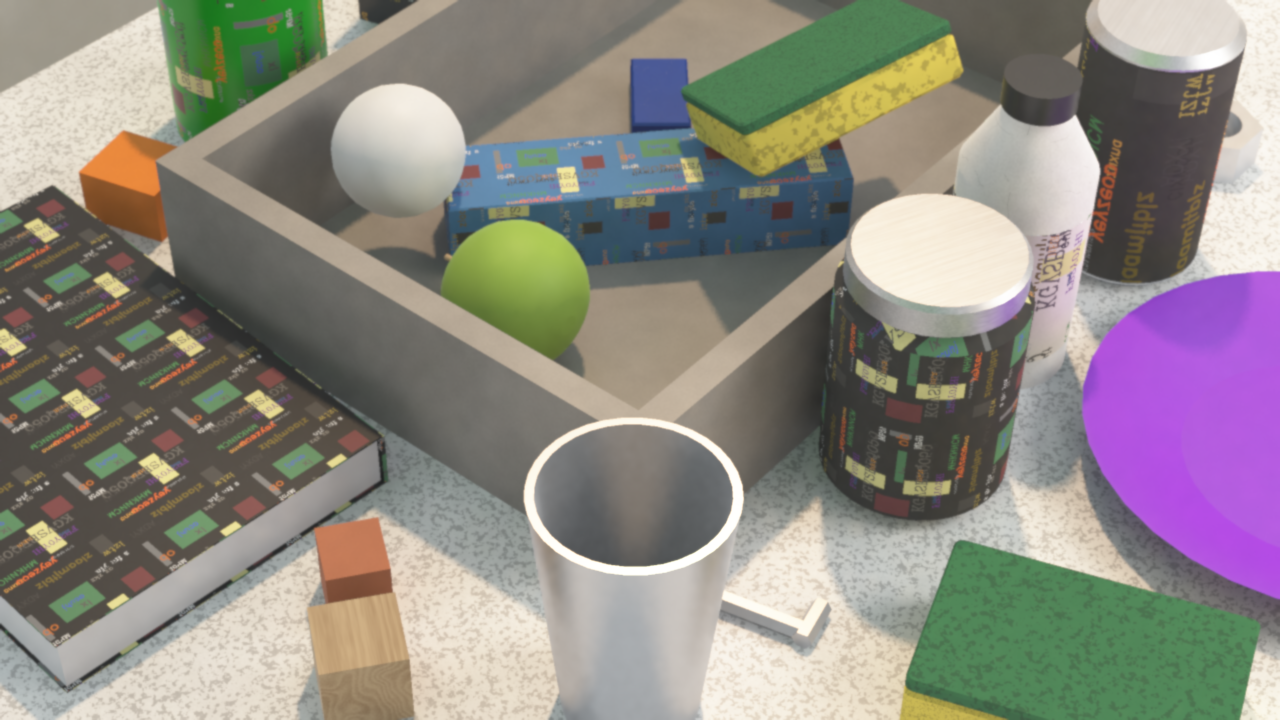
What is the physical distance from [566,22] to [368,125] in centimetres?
19.2

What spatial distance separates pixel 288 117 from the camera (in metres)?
0.948

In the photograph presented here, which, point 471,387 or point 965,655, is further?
point 471,387

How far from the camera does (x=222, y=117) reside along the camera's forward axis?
1.012m

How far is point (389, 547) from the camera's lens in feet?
2.815

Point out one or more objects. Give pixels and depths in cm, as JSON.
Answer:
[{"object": "jar", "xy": [925, 356], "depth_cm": 80.6}, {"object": "hex key", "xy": [779, 620], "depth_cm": 82.4}]

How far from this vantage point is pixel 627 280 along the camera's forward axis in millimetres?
973

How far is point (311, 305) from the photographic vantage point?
0.893 m

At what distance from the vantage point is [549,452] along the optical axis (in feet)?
2.452

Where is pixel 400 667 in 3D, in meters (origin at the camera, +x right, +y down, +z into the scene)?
(-0.084, 0.108, 0.777)

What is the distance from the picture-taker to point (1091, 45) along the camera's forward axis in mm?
918

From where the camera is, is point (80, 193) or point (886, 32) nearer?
point (886, 32)

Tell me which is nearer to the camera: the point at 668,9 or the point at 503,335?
the point at 503,335

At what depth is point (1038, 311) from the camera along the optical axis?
0.900 metres

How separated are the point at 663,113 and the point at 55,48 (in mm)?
438

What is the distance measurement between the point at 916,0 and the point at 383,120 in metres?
0.310

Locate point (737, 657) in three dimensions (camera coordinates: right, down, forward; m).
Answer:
(0.036, 0.110, 0.819)

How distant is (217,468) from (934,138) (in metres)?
0.391
